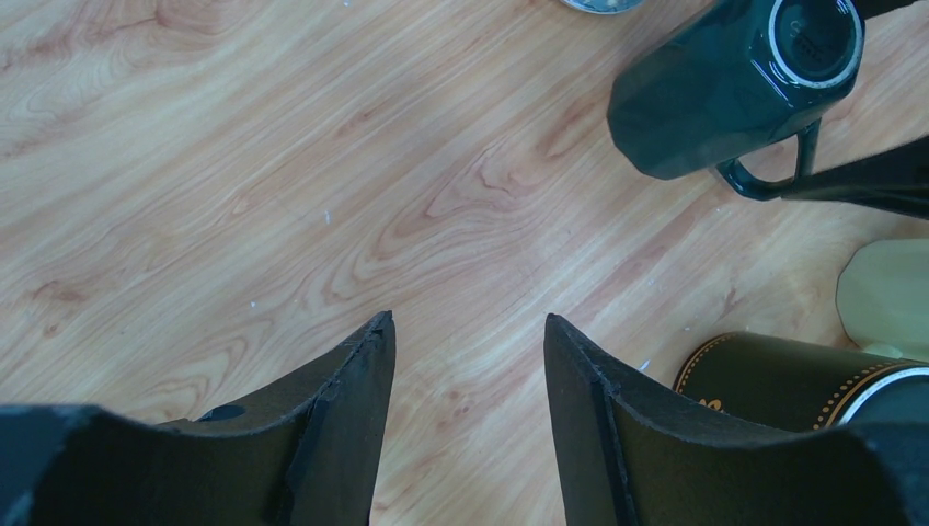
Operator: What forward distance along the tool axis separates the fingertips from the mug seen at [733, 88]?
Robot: Estimated 116 millimetres.
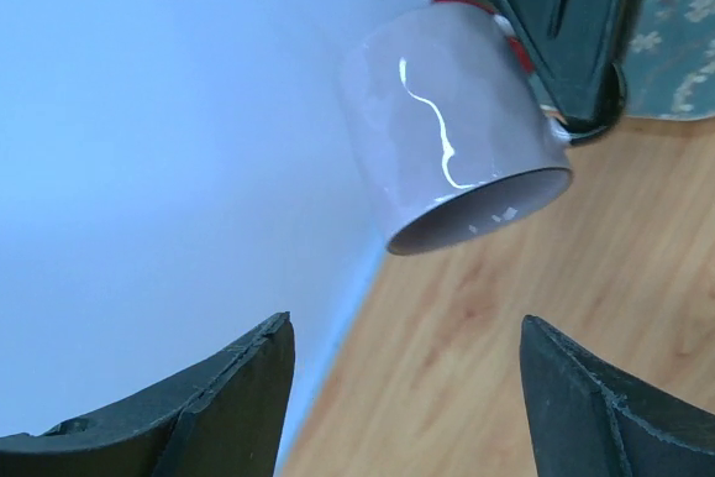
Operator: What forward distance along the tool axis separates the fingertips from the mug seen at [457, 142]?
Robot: Estimated 84 millimetres.
